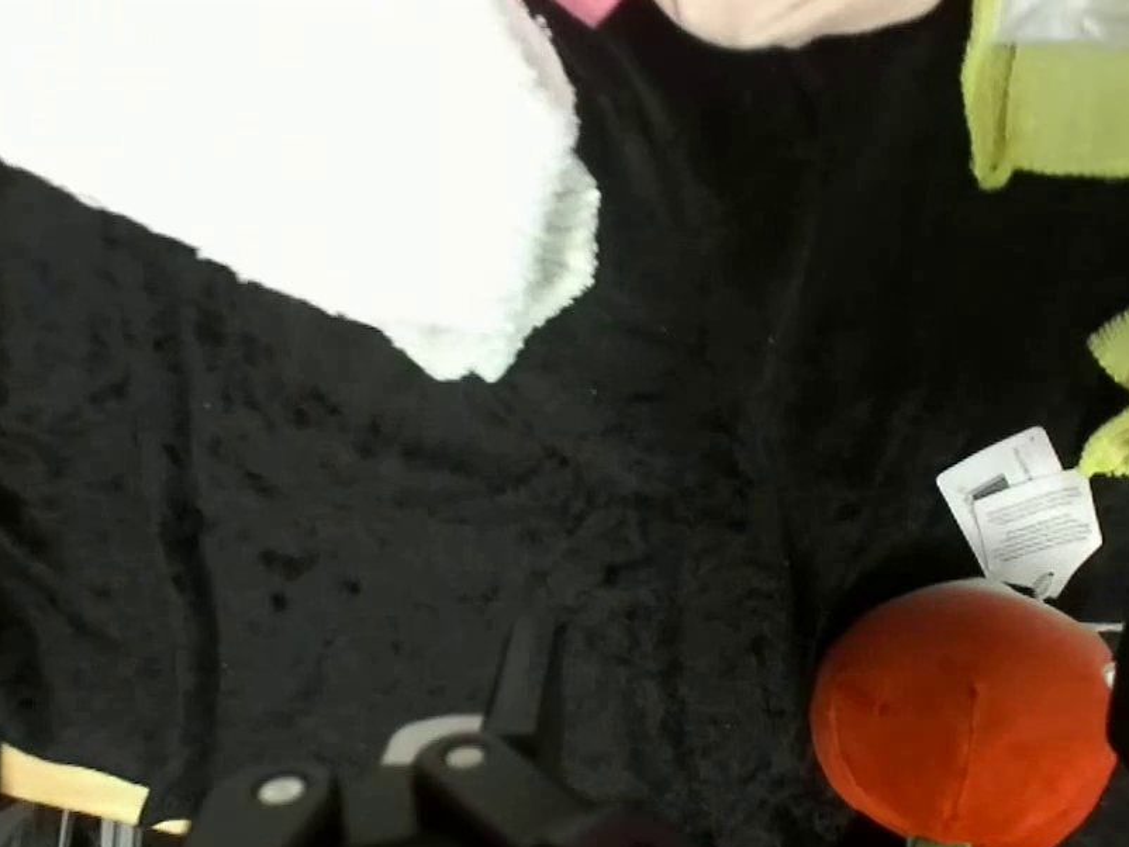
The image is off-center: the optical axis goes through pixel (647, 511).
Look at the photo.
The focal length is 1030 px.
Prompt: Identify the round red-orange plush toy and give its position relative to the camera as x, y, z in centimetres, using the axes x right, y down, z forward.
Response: (7.9, 4.5, 25.7)

